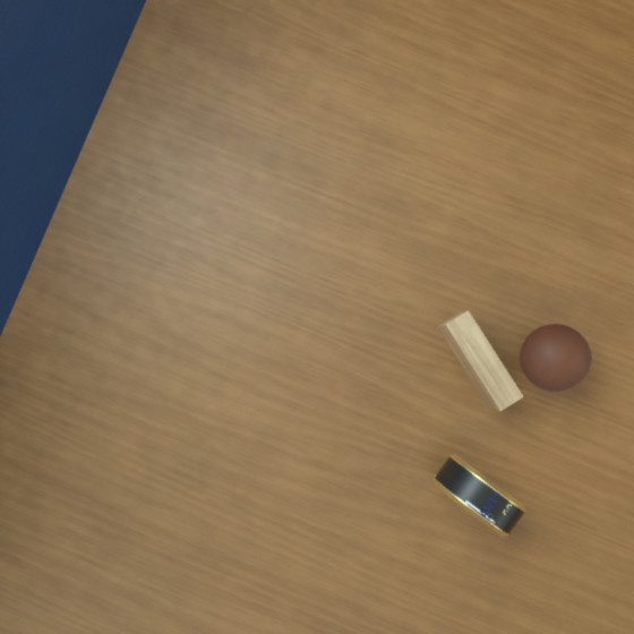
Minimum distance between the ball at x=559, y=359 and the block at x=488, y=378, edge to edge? 1.7 cm
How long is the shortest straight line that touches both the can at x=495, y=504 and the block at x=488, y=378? 5.8 cm
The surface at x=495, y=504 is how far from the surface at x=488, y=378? 11.6 cm
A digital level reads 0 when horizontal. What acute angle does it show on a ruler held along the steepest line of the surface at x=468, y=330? 0 degrees
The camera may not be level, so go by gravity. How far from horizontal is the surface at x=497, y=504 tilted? 9 degrees
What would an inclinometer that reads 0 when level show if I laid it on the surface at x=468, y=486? 32 degrees
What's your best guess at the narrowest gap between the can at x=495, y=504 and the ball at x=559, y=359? 10.0 cm
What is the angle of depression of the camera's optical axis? 87 degrees
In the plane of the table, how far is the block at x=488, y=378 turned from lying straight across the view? 58 degrees
